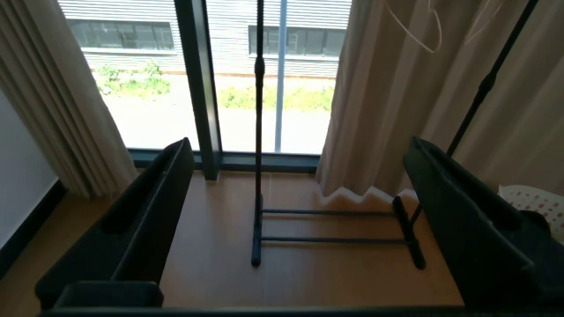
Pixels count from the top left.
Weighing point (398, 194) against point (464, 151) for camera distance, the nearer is point (464, 151).
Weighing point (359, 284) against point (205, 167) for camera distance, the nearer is point (359, 284).
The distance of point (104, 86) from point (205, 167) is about 65 cm.
